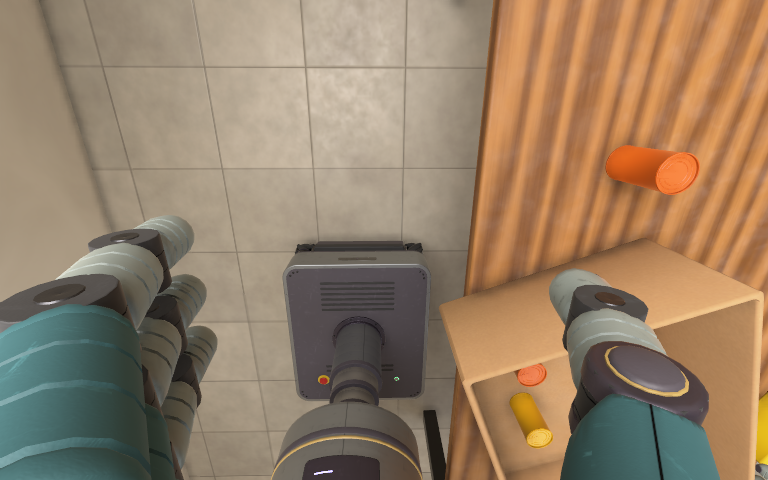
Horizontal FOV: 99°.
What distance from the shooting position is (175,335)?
152 mm

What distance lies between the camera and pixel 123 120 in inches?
48.52

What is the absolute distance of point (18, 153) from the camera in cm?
103.0

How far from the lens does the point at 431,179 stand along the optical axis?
4.375 ft

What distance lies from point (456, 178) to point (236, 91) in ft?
2.939

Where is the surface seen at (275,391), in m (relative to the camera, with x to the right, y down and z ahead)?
(-0.568, 0.793, 1.719)

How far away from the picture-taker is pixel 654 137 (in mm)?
591

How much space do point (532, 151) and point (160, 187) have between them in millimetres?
1381

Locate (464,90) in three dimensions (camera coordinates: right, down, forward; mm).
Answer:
(298, -554, 1217)

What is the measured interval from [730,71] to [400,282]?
3.057ft

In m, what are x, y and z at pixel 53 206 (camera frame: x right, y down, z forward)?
(-1.148, -0.116, 1.140)

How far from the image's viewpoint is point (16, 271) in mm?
1023

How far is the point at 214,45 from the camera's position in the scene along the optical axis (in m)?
1.150

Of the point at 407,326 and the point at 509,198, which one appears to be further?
the point at 407,326

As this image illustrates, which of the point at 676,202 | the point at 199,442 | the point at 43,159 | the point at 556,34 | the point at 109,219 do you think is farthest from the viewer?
the point at 199,442

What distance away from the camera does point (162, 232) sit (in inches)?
6.36

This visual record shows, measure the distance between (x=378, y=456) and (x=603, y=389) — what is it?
0.690 metres

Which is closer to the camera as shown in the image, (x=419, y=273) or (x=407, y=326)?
(x=419, y=273)

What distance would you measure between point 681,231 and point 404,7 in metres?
1.046

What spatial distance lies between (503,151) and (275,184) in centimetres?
98.7

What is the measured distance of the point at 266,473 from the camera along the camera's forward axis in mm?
1943

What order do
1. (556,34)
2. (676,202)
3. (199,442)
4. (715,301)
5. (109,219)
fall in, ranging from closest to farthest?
1. (715,301)
2. (556,34)
3. (676,202)
4. (109,219)
5. (199,442)
